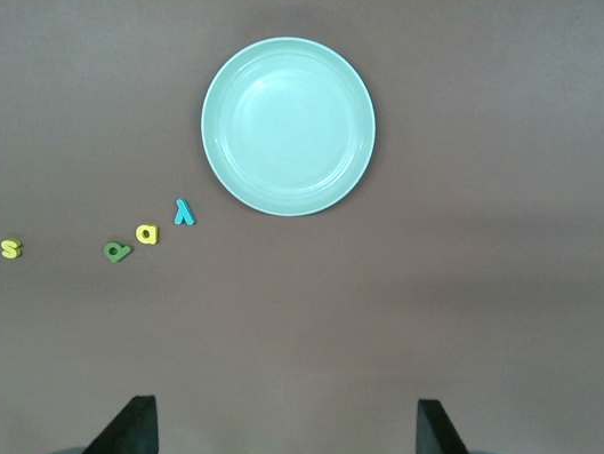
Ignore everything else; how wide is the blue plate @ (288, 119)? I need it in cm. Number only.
19.7
